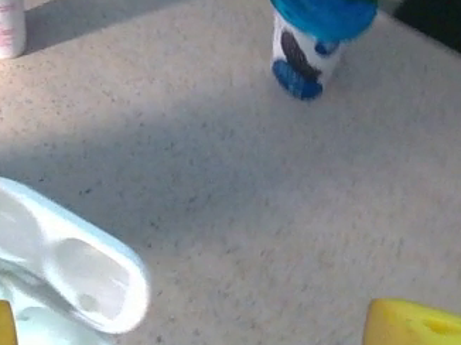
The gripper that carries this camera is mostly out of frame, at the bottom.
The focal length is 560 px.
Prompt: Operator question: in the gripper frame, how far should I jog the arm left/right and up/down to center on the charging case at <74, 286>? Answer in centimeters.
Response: Go 2.9 cm left and 2.8 cm down.

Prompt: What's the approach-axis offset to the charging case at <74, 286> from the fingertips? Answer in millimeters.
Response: Looks like 40 mm.

